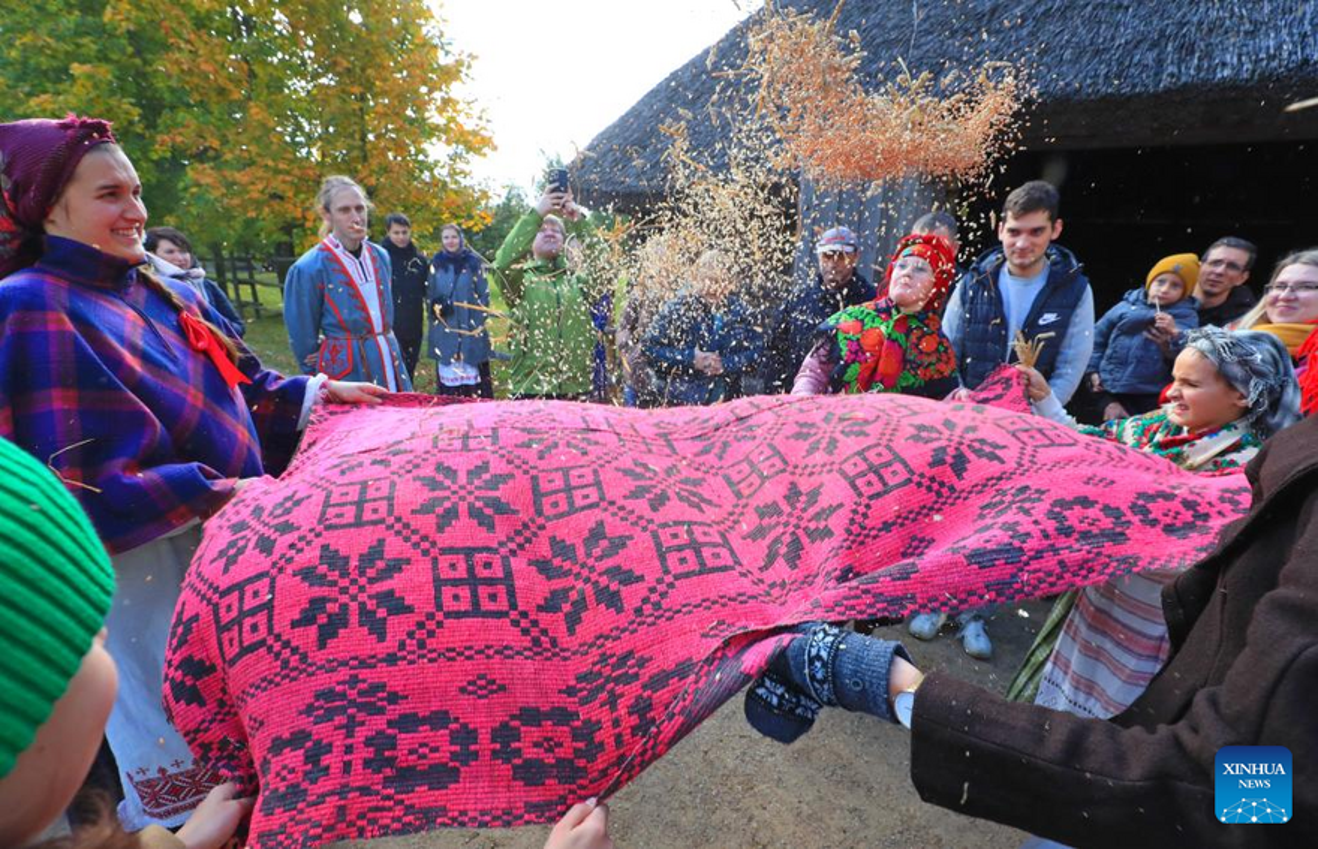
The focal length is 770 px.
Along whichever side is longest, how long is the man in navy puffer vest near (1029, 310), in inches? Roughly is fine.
around 71 inches
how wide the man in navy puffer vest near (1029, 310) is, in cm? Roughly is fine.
around 57 centimetres
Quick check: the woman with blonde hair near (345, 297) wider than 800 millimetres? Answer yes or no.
no
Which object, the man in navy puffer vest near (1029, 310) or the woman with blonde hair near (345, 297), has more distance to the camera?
the woman with blonde hair
